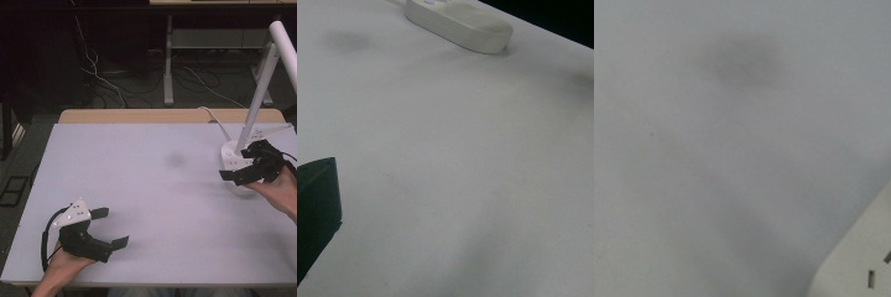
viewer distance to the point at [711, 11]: 30 centimeters.
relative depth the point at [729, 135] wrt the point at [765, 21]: -5 centimeters.
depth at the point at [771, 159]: 23 centimeters.
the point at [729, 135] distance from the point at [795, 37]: 10 centimeters.
